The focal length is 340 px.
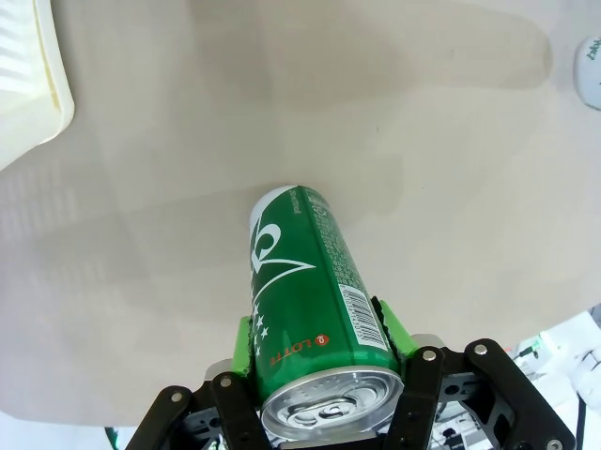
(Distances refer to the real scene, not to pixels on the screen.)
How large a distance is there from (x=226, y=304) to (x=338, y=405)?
15.5 centimetres

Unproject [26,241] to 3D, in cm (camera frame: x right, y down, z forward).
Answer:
(-20.5, 0.8, 19.6)

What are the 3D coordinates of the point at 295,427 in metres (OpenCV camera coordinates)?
(-0.002, 0.076, 0.116)

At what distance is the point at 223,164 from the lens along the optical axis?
0.630ft

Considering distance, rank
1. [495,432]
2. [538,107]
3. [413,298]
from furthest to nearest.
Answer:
[413,298], [538,107], [495,432]

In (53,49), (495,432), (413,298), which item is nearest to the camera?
(495,432)

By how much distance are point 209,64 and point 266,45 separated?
0.031 m

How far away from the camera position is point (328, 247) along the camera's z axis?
163 millimetres

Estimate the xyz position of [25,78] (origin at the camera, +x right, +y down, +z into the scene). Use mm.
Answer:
(-136, -75, 116)

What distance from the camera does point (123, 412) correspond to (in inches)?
12.89

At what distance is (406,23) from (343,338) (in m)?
0.165

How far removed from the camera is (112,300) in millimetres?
235

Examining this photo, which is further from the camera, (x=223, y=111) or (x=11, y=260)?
(x=11, y=260)

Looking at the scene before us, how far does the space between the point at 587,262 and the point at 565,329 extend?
286mm

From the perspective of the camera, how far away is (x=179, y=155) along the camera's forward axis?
0.607 ft

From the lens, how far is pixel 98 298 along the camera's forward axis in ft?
0.760

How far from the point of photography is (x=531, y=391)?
0.284 feet

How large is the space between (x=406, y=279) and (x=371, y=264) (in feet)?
0.123

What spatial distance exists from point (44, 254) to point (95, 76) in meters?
0.140

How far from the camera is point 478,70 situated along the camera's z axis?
0.178 m

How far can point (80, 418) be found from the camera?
1.100 ft

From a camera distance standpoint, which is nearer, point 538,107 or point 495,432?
point 495,432

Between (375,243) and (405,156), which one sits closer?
(405,156)
